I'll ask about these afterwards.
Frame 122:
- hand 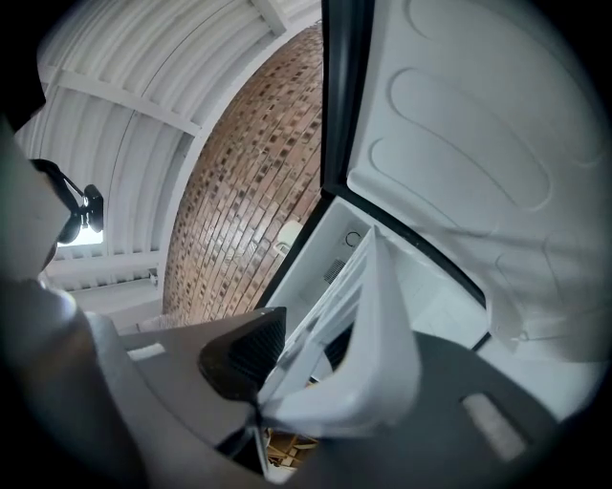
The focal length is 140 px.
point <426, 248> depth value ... 15.2 centimeters.
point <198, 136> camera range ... 94.4 centimeters.
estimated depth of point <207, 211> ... 87.3 centimeters.
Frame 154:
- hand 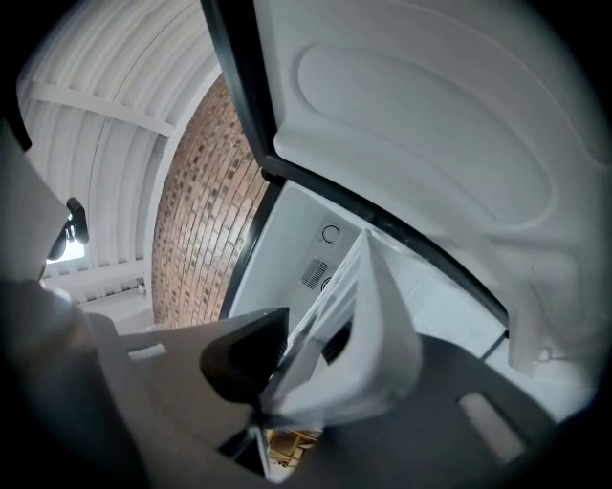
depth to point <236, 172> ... 61.2 centimeters.
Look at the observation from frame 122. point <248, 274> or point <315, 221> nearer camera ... Point <315, 221>.
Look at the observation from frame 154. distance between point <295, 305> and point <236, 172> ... 63.4 centimeters.
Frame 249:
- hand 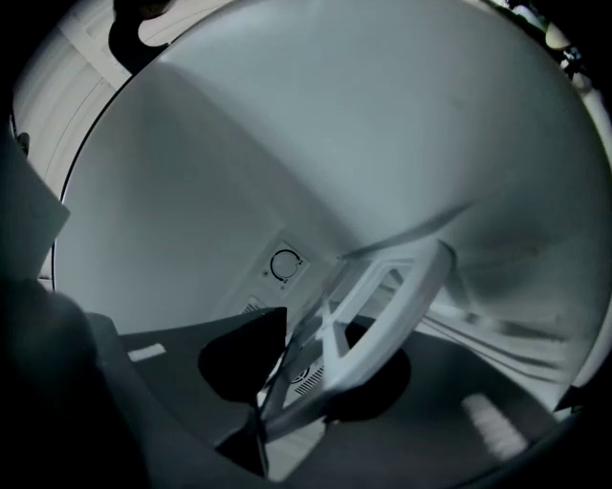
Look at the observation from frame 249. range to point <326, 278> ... 19.9 centimeters.
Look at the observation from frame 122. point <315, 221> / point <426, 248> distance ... 17.8 centimeters.
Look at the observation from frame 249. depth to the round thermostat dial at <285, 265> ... 20.6 centimeters.
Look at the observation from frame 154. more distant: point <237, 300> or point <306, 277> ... Point <306, 277>.
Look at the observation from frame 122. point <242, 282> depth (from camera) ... 78.3 centimeters.
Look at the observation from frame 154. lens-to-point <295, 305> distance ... 42.5 centimeters.
